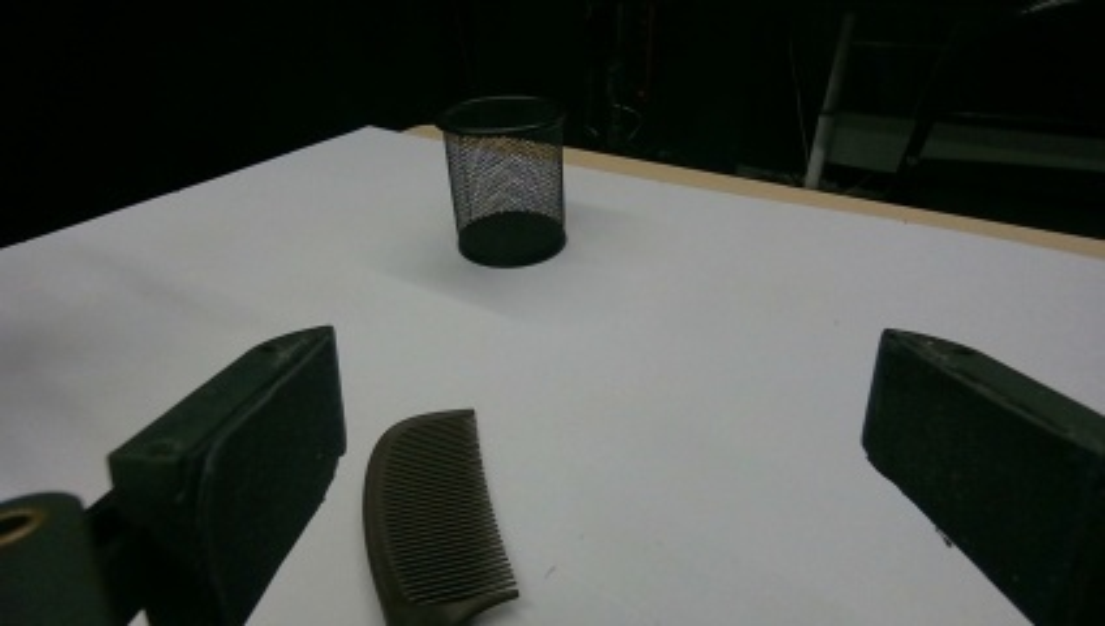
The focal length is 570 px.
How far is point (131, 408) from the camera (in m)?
0.295
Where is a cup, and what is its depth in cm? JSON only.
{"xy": [504, 129], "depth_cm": 34.8}
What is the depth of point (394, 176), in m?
0.563
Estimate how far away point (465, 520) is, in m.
0.224
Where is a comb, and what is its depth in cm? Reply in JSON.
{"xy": [444, 577], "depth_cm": 20.2}
